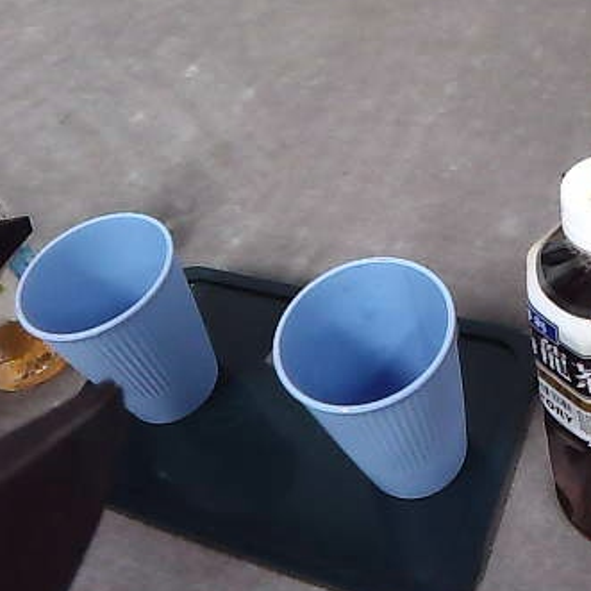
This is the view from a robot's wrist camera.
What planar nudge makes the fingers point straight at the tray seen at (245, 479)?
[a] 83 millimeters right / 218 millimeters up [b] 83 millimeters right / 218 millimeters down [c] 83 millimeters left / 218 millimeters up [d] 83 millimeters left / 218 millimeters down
[d] 83 millimeters left / 218 millimeters down
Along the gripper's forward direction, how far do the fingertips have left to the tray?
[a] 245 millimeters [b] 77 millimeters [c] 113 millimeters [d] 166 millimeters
[a] 245 millimeters
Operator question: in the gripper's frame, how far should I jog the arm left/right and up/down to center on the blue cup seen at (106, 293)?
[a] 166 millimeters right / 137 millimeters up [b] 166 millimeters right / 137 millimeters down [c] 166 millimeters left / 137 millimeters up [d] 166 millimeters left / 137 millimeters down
[d] 166 millimeters left / 137 millimeters down
